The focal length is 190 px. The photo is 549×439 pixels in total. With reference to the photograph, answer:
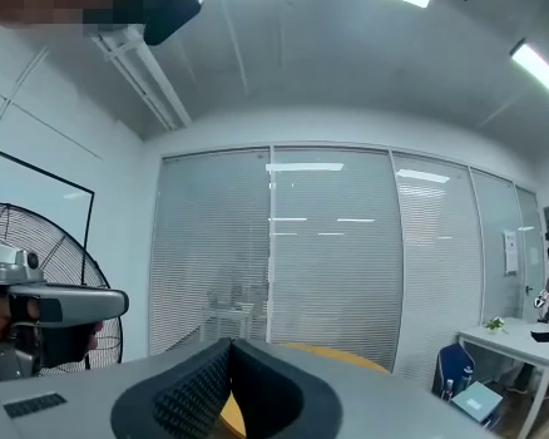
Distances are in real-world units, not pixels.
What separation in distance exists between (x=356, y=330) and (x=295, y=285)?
0.651 metres

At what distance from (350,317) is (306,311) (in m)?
0.376

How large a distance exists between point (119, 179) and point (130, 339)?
1.673 meters

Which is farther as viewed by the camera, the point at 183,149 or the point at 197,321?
the point at 183,149

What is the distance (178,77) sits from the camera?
1885 mm

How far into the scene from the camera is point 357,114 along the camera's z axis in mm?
1978

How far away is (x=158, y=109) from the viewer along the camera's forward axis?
1.685 metres

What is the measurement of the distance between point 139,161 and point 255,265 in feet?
5.857

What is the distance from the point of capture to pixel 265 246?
1.584m

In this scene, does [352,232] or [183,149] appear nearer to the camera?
[352,232]

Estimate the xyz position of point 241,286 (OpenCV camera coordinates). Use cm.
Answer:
(-26.4, 55.8, 148.9)

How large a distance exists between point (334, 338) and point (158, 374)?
1.694m

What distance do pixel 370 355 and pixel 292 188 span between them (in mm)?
1599

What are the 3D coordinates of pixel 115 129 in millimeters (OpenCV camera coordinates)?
(-1600, -1026, 1488)

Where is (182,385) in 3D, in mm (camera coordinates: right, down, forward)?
(-32, 63, 49)

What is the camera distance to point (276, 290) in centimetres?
148.5

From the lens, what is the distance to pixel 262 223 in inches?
64.45

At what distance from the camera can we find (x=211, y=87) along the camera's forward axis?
6.894 ft

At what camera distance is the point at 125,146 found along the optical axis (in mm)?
1624

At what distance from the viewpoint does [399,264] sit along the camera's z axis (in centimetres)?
156.5

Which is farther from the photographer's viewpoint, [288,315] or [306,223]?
[306,223]
